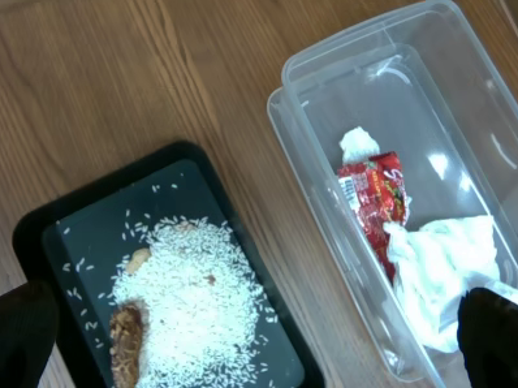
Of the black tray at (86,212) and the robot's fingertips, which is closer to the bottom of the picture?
The robot's fingertips are closer to the bottom edge than the black tray at (86,212).
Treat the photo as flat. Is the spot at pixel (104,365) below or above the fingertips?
The spot at pixel (104,365) appears below the fingertips in the photo.
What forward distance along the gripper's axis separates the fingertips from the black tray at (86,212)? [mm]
Approx. 270 mm.
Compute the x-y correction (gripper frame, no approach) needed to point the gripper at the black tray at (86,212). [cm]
It's 16.9 cm left and 15.7 cm down in the gripper's frame.
